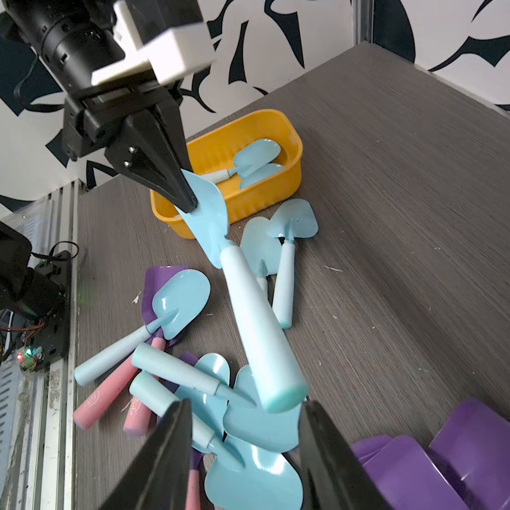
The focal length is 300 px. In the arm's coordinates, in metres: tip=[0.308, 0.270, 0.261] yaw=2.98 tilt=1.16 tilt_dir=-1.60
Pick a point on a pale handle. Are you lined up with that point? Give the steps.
Pale handle: pixel (279, 379)
Spot straight below the gripper: (324, 476)
Gap right in the image ≈ 0.003 m
Gap up in the image ≈ 0.020 m
Image right, in the arm's axes = (cos(yaw), sin(yaw)) = (cos(2.98), sin(2.98)) = (-0.987, 0.161)
Image up, in the arm's axes = (-sin(yaw), cos(yaw)) = (-0.161, -0.987)
Move = gap right × image right + gap up × image up = 0.003 × (-0.987, 0.161) + 0.020 × (-0.161, -0.987) = (-0.006, -0.019) m
New position = tip + move = (0.308, 0.270) + (-0.006, -0.019) = (0.302, 0.251) m
Distance to move = √((-0.006)² + (-0.019)²) = 0.01992 m
Lined up (within 0.02 m)? 0.01992 < 0.02, so yes
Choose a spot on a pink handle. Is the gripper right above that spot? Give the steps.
Pink handle: pixel (138, 419)
Spot straight below the gripper: (324, 476)
Gap right in the image ≈ -0.189 m
Gap up in the image ≈ 0.046 m
Image right, in the arm's axes = (cos(yaw), sin(yaw)) = (cos(2.98), sin(2.98)) = (-0.987, 0.161)
Image up, in the arm's axes = (-sin(yaw), cos(yaw)) = (-0.161, -0.987)
Move = gap right × image right + gap up × image up = -0.189 × (-0.987, 0.161) + 0.046 × (-0.161, -0.987) = (0.179, -0.076) m
New position = tip + move = (0.308, 0.270) + (0.179, -0.076) = (0.487, 0.194) m
Distance to move = √(0.179² + (-0.076)²) = 0.194 m
Lined up (within 0.02 m)? 0.194 ≥ 0.02, so no
